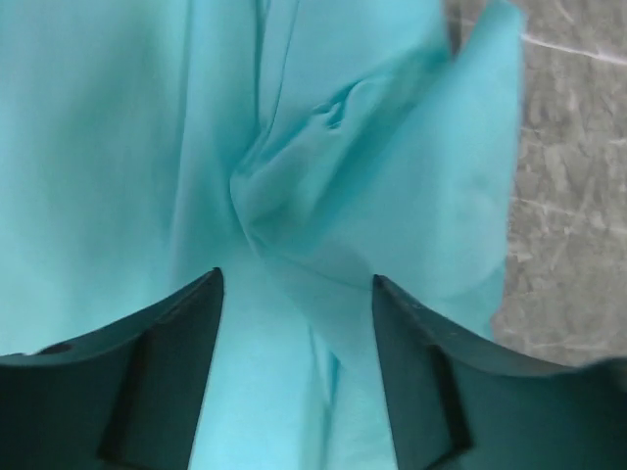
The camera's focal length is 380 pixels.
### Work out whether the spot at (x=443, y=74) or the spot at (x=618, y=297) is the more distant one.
The spot at (x=618, y=297).

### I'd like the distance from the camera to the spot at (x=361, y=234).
16.8 cm.

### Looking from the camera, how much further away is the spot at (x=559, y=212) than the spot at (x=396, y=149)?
4.3 cm.

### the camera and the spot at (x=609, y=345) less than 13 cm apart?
Nope.

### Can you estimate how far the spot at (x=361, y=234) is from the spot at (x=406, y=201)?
2.4 cm.

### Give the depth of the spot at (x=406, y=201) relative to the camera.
16.5 cm.

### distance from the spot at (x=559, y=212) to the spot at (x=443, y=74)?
10.6 cm.

